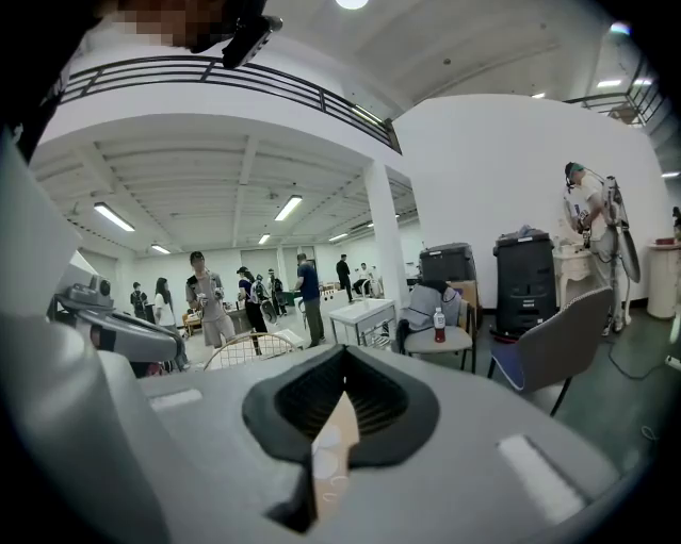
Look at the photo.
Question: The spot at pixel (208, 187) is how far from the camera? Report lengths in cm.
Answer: 188.2

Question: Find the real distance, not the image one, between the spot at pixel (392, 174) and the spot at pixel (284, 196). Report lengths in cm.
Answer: 204.5

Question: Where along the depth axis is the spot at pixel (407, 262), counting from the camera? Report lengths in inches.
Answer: 203.0

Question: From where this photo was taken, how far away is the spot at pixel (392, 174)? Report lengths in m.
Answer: 2.182

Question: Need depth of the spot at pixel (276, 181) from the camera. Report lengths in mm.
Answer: 2296

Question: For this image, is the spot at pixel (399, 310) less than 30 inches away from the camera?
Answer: no

